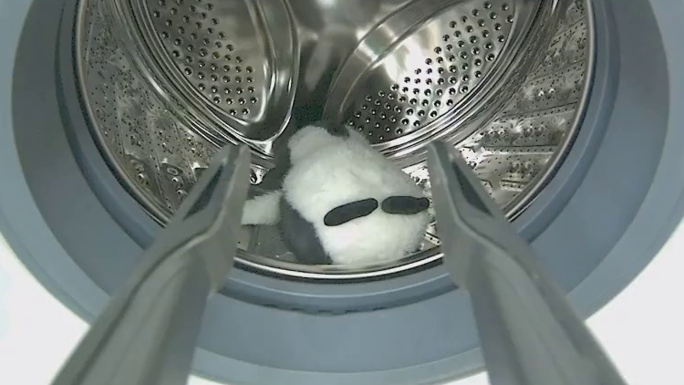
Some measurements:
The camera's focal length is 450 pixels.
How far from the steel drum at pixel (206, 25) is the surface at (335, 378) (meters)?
It's about 0.42m.

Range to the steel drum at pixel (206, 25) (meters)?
That's 0.52m.

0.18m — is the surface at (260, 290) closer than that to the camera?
nope

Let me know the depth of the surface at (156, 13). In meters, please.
Maybe 0.50m.

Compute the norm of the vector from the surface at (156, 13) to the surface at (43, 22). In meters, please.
About 0.38m.

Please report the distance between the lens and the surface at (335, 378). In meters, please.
The camera is 0.30m from the surface at (335, 378).

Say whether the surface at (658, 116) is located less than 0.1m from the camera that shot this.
nope

